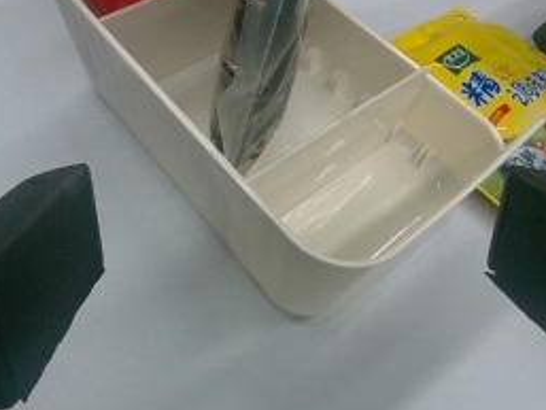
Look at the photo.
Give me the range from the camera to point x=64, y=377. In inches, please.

8 in.

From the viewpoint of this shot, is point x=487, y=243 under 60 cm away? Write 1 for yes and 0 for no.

1

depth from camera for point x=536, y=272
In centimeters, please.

8 cm.

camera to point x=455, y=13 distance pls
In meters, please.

0.36 m.

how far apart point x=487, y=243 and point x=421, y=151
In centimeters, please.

6 cm.

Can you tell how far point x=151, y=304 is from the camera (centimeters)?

23 cm.

